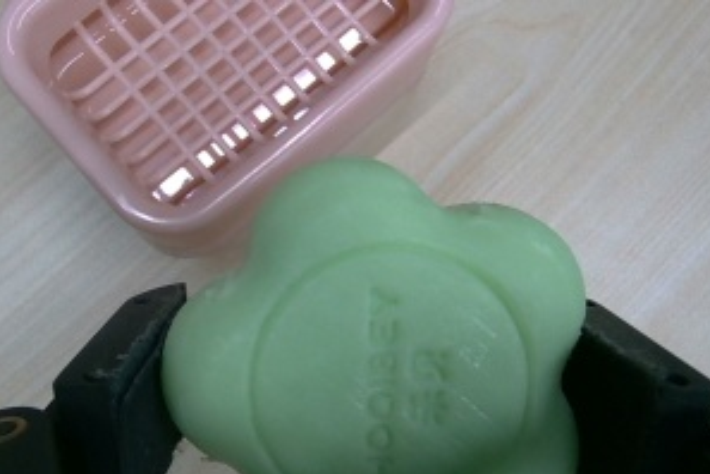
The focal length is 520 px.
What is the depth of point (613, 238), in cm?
18.6
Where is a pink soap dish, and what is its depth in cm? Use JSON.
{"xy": [192, 96], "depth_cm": 16.2}
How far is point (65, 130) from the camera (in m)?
0.141
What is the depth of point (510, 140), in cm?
18.6
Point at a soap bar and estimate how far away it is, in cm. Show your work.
Position in the image: (364, 357)
Edges: (166, 356), (557, 376)
Apparent span = sqrt((557 - 166)^2 + (376 - 356)^2) = 392 px
Actual span ≈ 5.8 cm
Distance from the camera = focal length * actual span / apparent span = 520 * 5.8 / 392 = 7.7 cm
